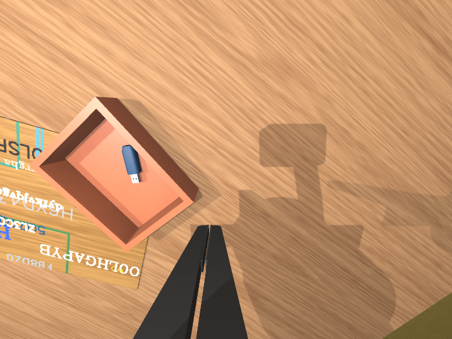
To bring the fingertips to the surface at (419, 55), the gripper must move 204 mm to the right, 108 mm up and 144 mm forward.
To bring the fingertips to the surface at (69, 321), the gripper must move 257 mm to the left, 285 mm down and 145 mm forward.
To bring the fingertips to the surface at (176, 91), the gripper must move 49 mm to the left, 74 mm up and 146 mm forward.
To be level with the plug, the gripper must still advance 127 mm.
